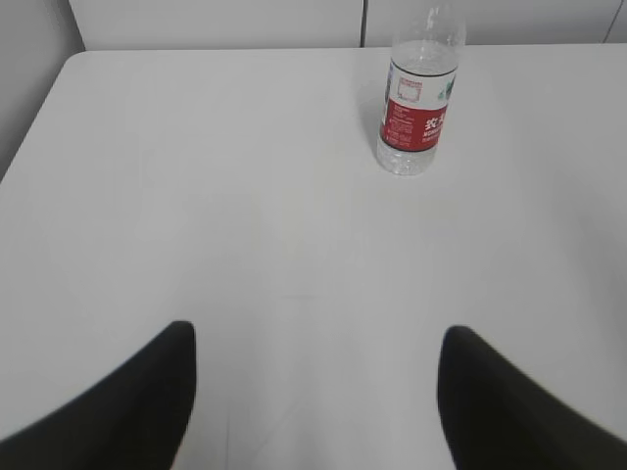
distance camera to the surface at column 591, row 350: 0.370 m
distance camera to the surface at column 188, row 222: 0.459 m
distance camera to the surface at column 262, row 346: 0.371 m
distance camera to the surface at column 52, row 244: 0.438 m
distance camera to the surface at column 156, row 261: 0.426 m
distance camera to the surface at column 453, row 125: 0.570 m
